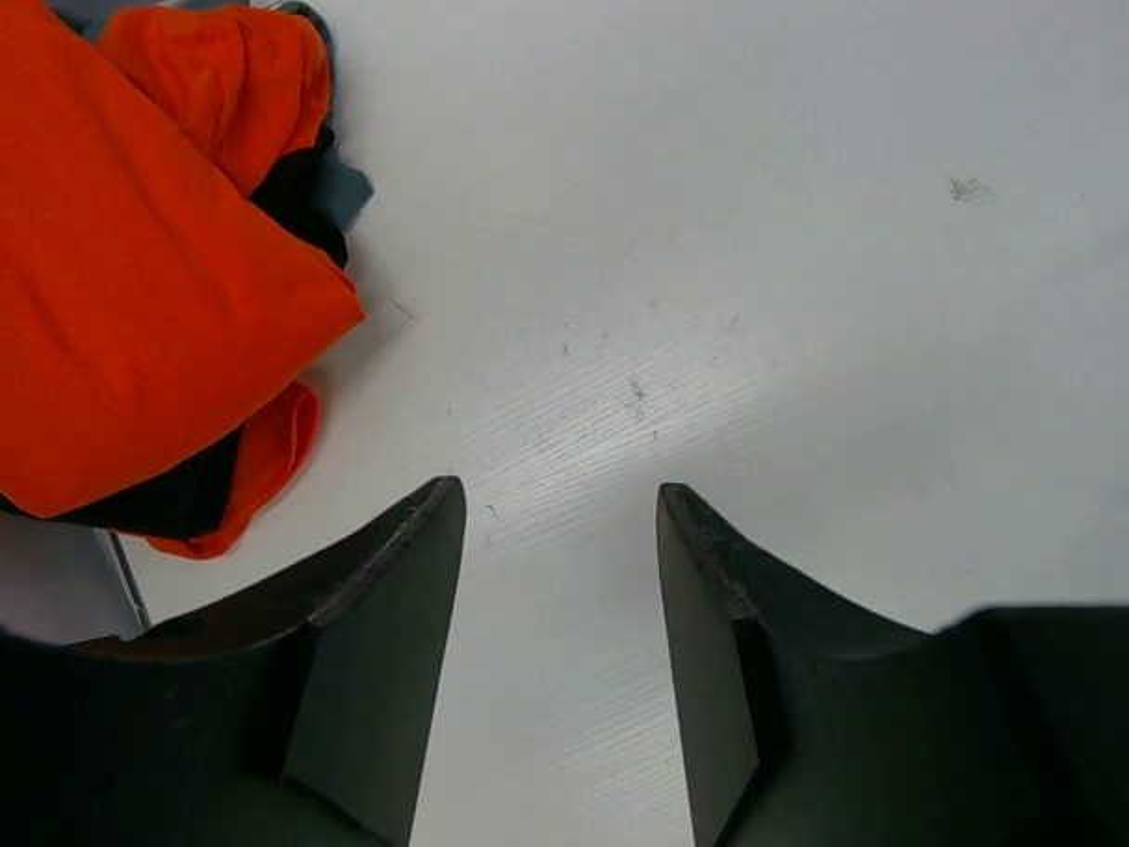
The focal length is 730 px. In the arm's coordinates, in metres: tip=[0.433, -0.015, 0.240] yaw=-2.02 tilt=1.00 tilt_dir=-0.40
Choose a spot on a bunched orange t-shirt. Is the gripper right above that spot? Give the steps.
Bunched orange t-shirt: pixel (130, 272)
Spot straight below the gripper: (609, 498)
Gap right in the picture ≈ -0.179 m
Gap up in the picture ≈ 0.085 m
Picture right, in the arm's axes = (cos(yaw), sin(yaw)) = (cos(-2.02), sin(-2.02)) = (-0.434, -0.901)
Picture up, in the arm's axes = (-sin(yaw), cos(yaw)) = (0.901, -0.434)
Move = gap right * picture right + gap up * picture up = -0.179 * (-0.434, -0.901) + 0.085 * (0.901, -0.434) = (0.154, 0.124) m
New position = tip + move = (0.433, -0.015) + (0.154, 0.124) = (0.587, 0.109) m
Length of the move = sqrt(0.154^2 + 0.124^2) = 0.198 m
Lined up (within 0.02 m)? 0.198 >= 0.02, so no
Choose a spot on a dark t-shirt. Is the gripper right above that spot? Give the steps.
Dark t-shirt: pixel (307, 207)
Spot straight below the gripper: (609, 498)
Gap right in the picture ≈ -0.149 m
Gap up in the picture ≈ 0.143 m
Picture right, in the arm's axes = (cos(yaw), sin(yaw)) = (cos(-2.02), sin(-2.02)) = (-0.434, -0.901)
Picture up, in the arm's axes = (-sin(yaw), cos(yaw)) = (0.901, -0.434)
Move = gap right * picture right + gap up * picture up = -0.149 * (-0.434, -0.901) + 0.143 * (0.901, -0.434) = (0.194, 0.072) m
New position = tip + move = (0.433, -0.015) + (0.194, 0.072) = (0.627, 0.057) m
Length of the move = sqrt(0.194^2 + 0.072^2) = 0.207 m
Lined up (within 0.02 m)? 0.207 >= 0.02, so no
